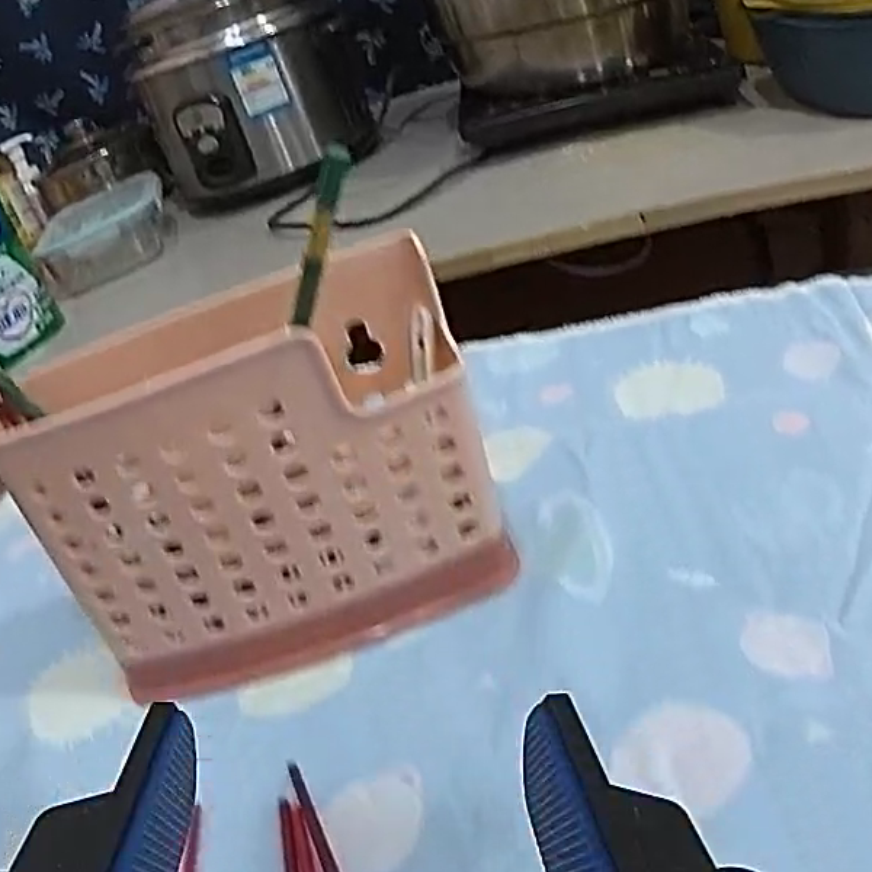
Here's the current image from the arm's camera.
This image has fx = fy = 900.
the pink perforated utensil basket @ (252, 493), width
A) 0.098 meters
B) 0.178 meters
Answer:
B
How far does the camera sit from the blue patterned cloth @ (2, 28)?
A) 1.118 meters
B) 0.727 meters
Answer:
A
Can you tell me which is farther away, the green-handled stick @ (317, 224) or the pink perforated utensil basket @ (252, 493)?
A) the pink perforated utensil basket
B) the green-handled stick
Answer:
A
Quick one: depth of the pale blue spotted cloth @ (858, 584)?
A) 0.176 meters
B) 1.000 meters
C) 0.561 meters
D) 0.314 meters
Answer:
D
